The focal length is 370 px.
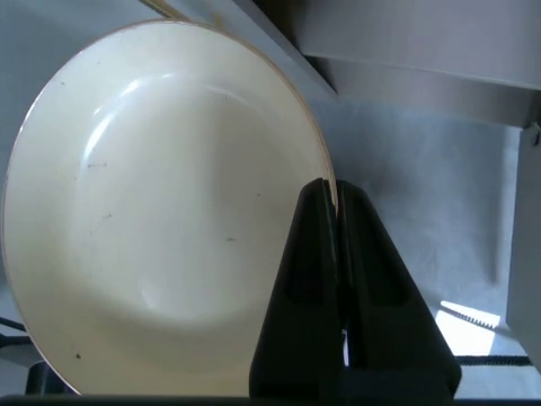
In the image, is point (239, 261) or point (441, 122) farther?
point (441, 122)

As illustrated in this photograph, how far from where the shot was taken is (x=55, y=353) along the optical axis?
15.9 centimetres

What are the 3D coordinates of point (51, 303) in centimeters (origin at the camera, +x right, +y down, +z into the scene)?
(-9.5, 4.4, 16.9)

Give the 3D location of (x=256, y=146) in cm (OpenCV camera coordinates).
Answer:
(-0.6, -2.5, 16.1)

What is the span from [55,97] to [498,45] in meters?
0.469

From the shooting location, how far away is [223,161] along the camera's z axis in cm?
16.8

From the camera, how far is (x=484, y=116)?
64.3 cm

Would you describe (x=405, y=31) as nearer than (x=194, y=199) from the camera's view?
No

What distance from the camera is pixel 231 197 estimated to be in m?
0.168

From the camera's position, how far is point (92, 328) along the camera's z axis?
170 millimetres

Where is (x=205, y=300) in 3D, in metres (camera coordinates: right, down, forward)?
(-0.029, 0.045, 0.172)

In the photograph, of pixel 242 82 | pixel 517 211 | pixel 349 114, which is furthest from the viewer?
pixel 349 114

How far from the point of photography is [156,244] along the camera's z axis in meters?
0.179

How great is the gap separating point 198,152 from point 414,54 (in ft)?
1.291

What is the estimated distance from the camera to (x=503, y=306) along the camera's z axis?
2.611 ft

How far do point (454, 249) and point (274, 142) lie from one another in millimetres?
804

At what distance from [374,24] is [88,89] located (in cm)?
41.3

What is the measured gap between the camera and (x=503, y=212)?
0.776 metres

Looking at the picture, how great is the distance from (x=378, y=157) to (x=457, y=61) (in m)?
0.436

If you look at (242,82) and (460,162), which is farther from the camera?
(460,162)

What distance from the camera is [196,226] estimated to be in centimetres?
17.4

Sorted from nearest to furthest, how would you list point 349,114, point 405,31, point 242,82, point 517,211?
point 242,82 < point 405,31 < point 517,211 < point 349,114

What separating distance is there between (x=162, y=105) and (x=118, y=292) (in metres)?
0.090
